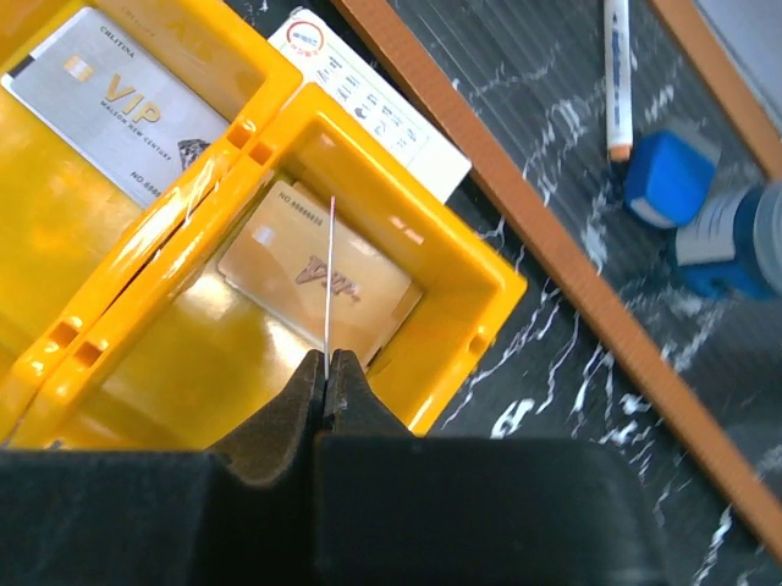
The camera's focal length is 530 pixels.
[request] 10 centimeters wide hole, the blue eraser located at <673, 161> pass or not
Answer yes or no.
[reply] Yes.
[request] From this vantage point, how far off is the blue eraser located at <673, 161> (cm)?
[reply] Approximately 29.4 centimeters.
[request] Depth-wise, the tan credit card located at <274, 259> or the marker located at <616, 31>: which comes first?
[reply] The tan credit card.
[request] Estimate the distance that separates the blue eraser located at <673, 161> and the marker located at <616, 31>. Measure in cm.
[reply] Approximately 8.2 centimeters.
